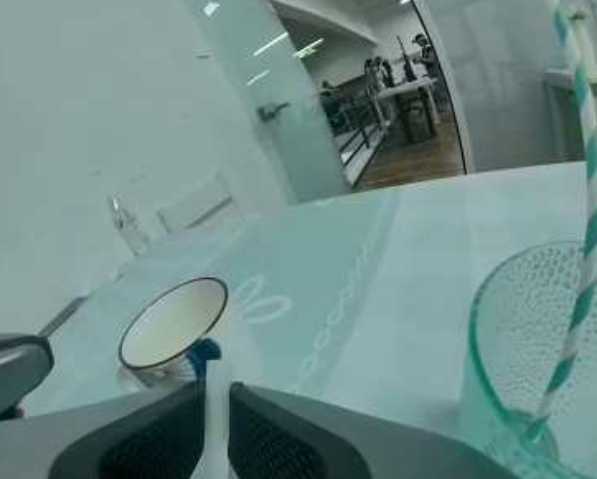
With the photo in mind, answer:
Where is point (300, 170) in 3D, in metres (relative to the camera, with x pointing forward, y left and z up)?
(1.390, -0.022, 0.377)

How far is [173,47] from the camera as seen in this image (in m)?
0.86

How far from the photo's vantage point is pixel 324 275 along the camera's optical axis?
10.91 inches

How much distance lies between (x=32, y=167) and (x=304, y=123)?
4.645ft

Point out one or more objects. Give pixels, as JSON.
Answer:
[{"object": "white mug", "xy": [175, 324]}, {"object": "clear glass cup", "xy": [589, 372]}, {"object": "striped straw", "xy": [592, 189]}]

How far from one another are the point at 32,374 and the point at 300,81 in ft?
6.15

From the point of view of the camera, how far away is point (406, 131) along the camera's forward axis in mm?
3418

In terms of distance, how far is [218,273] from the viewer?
36.4cm

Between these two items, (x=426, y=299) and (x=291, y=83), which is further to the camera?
(x=291, y=83)

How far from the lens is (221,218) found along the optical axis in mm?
992

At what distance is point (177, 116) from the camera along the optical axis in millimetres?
860

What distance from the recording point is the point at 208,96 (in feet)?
3.30

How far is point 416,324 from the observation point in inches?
7.29

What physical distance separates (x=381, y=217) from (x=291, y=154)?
42.61 inches

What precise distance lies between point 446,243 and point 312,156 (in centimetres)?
137.9

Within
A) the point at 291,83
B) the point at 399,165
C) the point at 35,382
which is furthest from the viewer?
the point at 399,165

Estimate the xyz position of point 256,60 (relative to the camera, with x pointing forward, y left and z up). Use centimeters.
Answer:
(120.8, 17.2, 97.9)

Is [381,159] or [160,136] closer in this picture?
[160,136]
